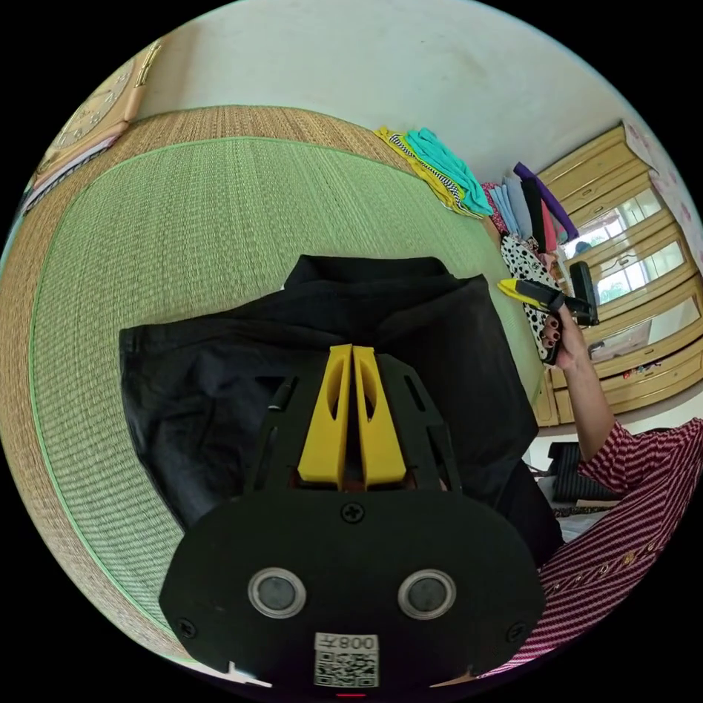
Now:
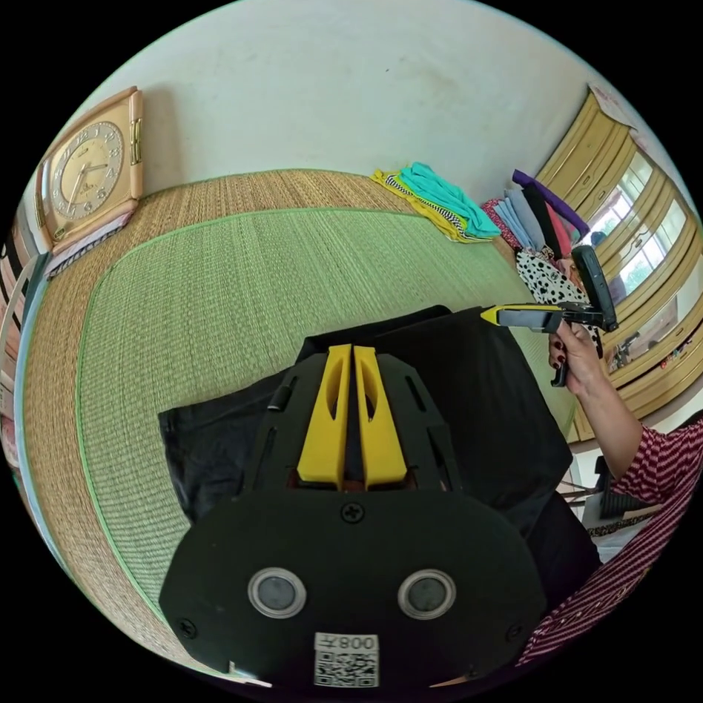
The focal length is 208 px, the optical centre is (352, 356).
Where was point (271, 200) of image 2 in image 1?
[272, 131]
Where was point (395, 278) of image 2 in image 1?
[391, 224]
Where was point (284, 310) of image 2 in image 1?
[275, 229]
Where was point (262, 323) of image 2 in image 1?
[250, 239]
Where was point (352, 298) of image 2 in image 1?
[348, 232]
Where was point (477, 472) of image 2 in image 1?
[457, 424]
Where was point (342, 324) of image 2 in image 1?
[336, 253]
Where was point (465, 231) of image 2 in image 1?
[461, 201]
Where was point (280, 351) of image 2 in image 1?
[268, 269]
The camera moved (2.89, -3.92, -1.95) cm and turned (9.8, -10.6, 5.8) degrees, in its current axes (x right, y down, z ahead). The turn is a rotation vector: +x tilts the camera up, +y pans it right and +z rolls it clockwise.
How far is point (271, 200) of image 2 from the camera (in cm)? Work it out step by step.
Same point in image 1: (272, 131)
Lens distortion: too large to triangulate
Depth ≈ 35.4 cm
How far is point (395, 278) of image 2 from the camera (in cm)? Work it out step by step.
Same point in image 1: (391, 224)
Lens distortion: too large to triangulate
Depth ≈ 34.2 cm
